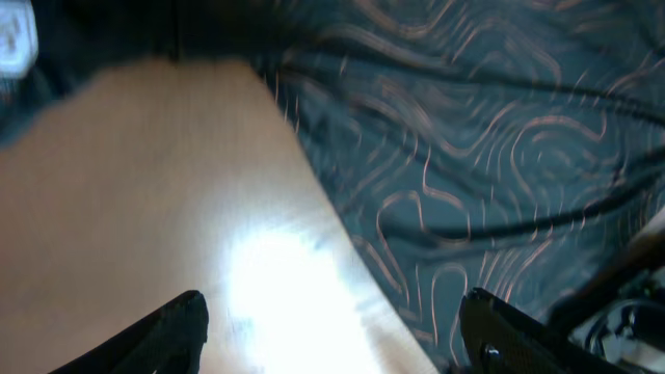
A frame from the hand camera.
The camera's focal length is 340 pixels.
Operator: how far do I still have to push forward to be even with the white tag seen at column 19, row 45
[cm] Digits only.
Robot: 13.4
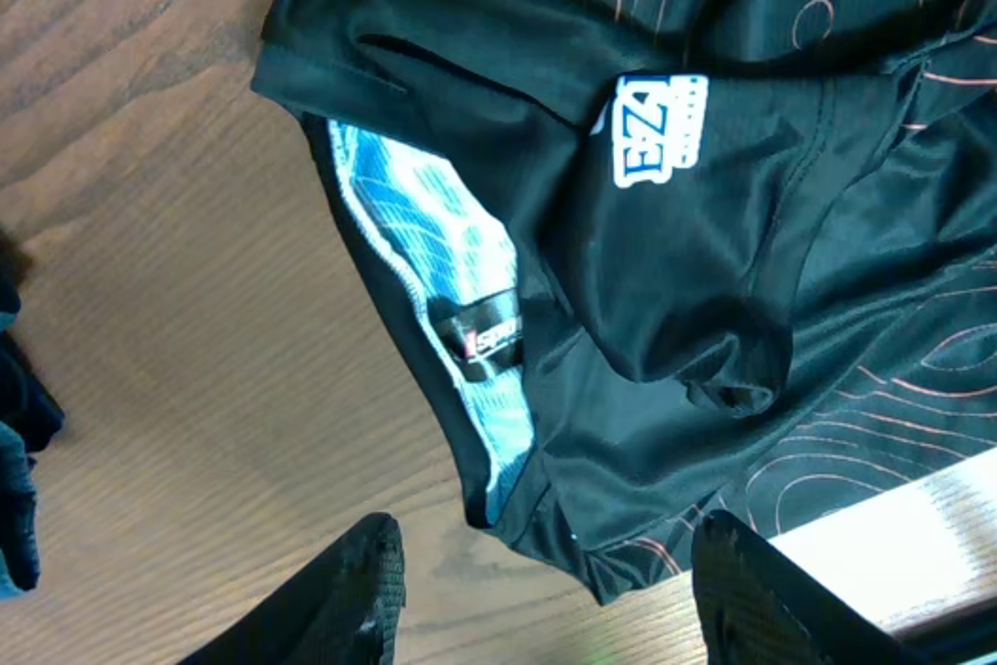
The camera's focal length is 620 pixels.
Operator: how far do I still have to push forward to be even with the navy garment seen at column 0, row 416
[cm] Digits only.
Robot: 12.4
